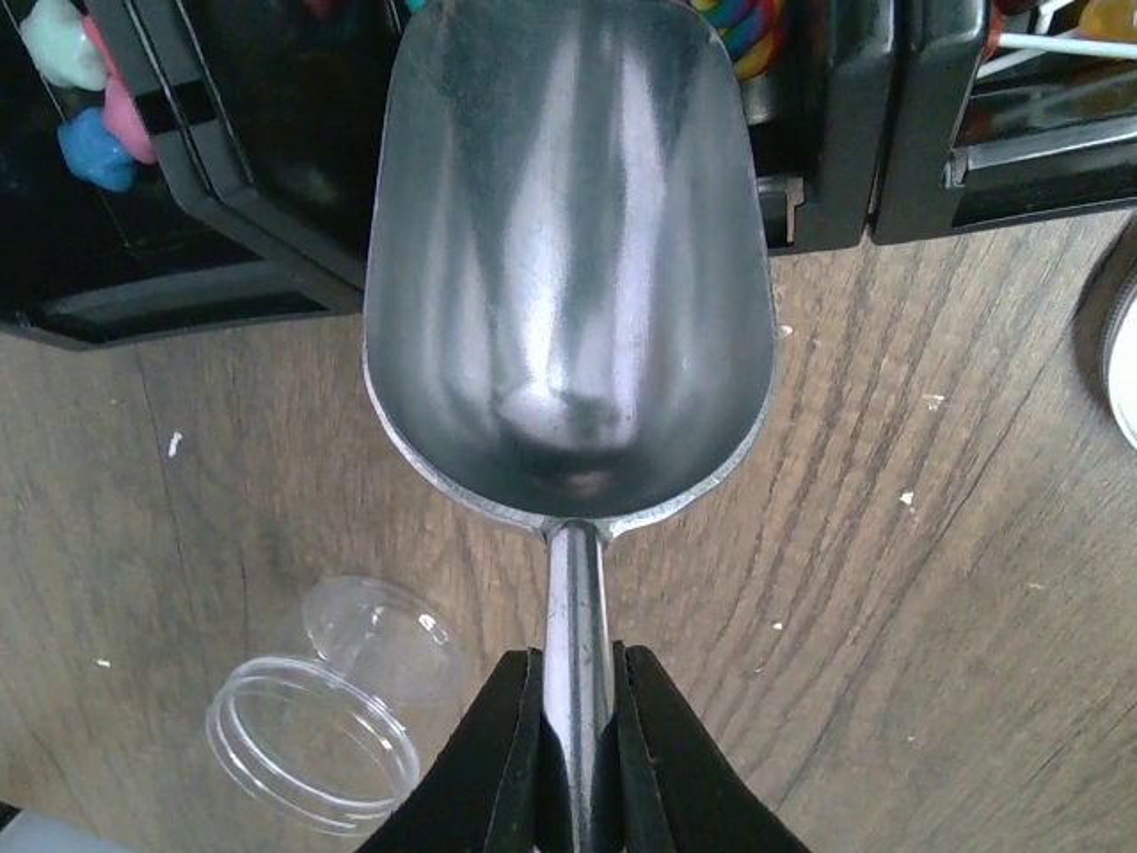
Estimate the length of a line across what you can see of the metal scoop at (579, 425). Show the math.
Actual size ≈ 4.9 cm
Opposite edges: (384, 425), (759, 425)
Size in the image = 759 - 384 = 375 px
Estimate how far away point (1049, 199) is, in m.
0.136
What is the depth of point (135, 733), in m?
0.410
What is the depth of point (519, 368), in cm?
10.3
